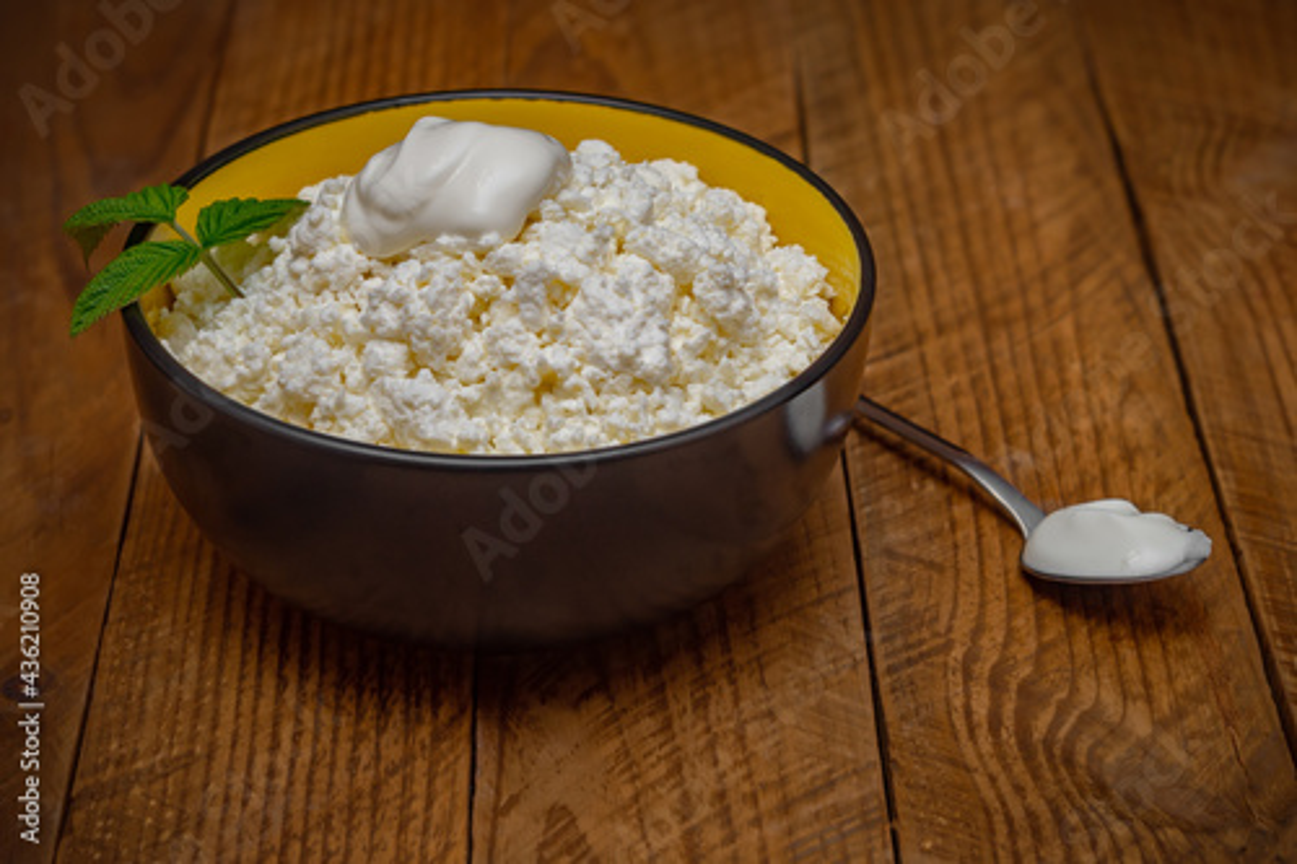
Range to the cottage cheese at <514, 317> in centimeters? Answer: 42.6
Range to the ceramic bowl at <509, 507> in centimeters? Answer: 39.7
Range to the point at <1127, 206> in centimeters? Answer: 61.1
